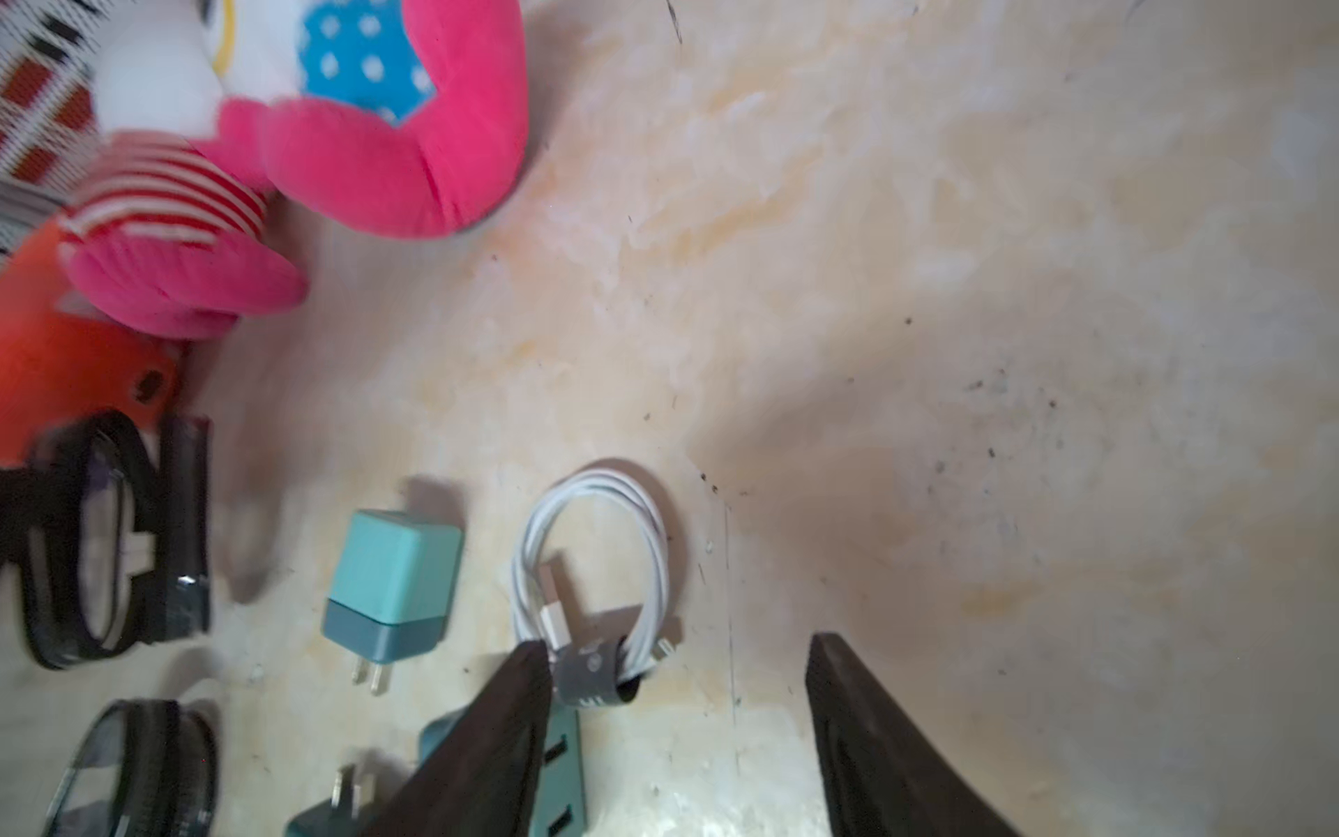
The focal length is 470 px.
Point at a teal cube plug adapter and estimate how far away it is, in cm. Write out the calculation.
Pixel: (388, 605)
Edge pixels: (332, 587), (446, 618)
Apparent size = sqrt((446 - 332)^2 + (618 - 587)^2) = 118 px
True size ≈ 4.5 cm
Distance from the camera = focal length * true size / apparent size = 470 * 4.5 / 118 = 17.9 cm
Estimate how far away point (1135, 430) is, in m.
0.11
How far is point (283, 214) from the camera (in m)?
0.32
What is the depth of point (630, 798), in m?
0.15
